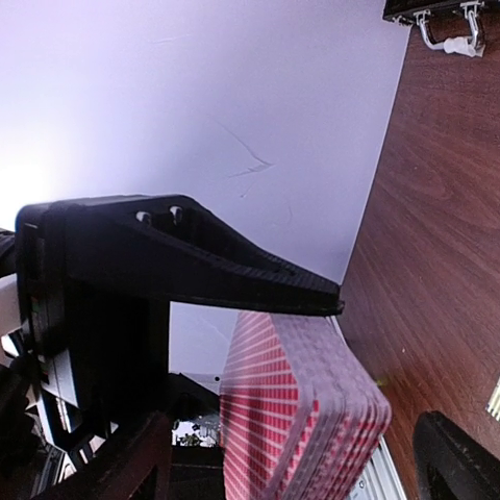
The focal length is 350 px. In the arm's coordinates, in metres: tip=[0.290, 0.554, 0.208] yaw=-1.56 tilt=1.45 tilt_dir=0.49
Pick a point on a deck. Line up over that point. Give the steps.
Deck: pixel (297, 417)
Going straight down, the gripper lands at: (292, 437)
Offset right in the picture ~ 0.039 m
Offset up in the picture ~ -0.001 m
Picture right, in the arm's axes = (cos(yaw), sin(yaw)) = (cos(-1.56), sin(-1.56)) = (0.011, -1.000)
Picture up, in the arm's axes = (-sin(yaw), cos(yaw)) = (1.000, 0.011)
Move = offset right * picture right + offset up * picture up = 0.039 * (0.011, -1.000) + (-0.001) * (1.000, 0.011) = (-0.001, -0.039) m
Target = tip + move = (0.290, 0.554) + (-0.001, -0.039) = (0.289, 0.515) m
Length of the move = sqrt((-0.001)**2 + (-0.039)**2) = 0.039 m
Lined up before moving (within 0.02 m)? 0.039 >= 0.02, so no
